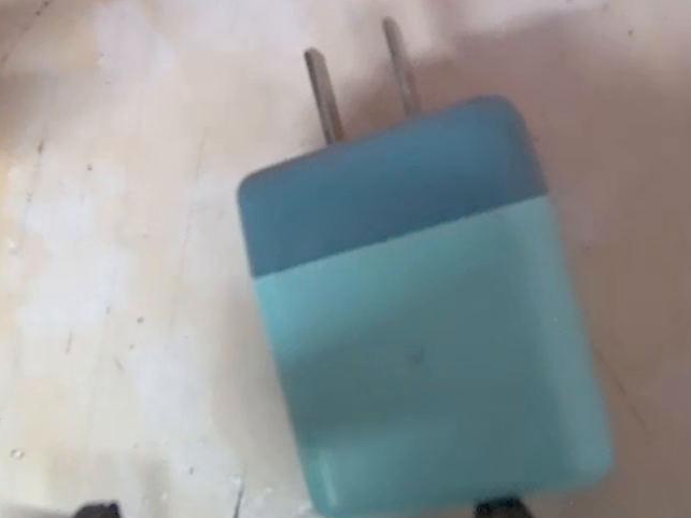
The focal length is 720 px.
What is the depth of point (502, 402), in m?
0.089
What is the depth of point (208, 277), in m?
0.134
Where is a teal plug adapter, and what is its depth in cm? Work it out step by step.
Pixel: (415, 299)
Opposite edges: (259, 310), (558, 232)
Apparent size = √((558 - 259)² + (310 - 232)²) = 309 px
Actual size ≈ 4.0 cm
Depth = focal length · actual size / apparent size = 720 · 4.0 / 309 = 9.3 cm
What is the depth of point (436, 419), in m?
0.091
